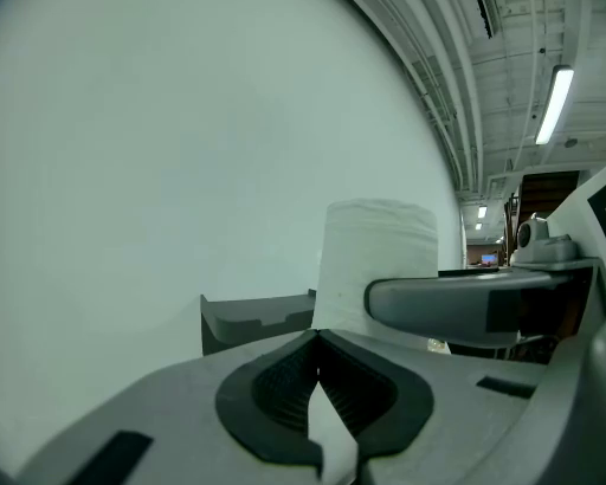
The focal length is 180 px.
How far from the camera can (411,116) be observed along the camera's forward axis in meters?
0.905

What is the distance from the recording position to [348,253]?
100 mm

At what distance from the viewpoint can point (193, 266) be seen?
196 millimetres

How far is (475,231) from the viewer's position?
14.401 feet

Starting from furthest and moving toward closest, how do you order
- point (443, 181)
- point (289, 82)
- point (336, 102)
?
point (443, 181)
point (336, 102)
point (289, 82)

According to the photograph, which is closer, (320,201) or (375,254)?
(375,254)

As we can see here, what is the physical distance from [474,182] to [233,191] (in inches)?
151.90

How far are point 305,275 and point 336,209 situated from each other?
0.212 metres

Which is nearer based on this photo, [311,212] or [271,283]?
[271,283]

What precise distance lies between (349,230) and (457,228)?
373.8 centimetres

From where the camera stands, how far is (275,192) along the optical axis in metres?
0.273

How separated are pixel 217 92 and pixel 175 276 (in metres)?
0.263

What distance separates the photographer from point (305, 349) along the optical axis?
87 millimetres

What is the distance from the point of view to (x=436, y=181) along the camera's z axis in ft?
4.052

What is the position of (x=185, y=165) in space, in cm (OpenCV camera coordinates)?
(-14.6, -9.5, 19.0)

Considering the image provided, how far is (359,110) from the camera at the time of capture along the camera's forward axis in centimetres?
46.2

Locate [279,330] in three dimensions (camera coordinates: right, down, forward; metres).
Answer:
(-0.022, 0.082, 0.156)

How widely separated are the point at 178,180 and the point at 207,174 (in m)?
0.038

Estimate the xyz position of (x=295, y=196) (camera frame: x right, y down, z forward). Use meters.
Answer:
(-0.013, -0.077, 0.297)

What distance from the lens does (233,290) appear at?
22.6 centimetres

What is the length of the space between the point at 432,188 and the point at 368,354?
144.9 centimetres

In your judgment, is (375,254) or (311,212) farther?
(311,212)

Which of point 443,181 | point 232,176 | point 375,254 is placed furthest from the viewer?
point 443,181
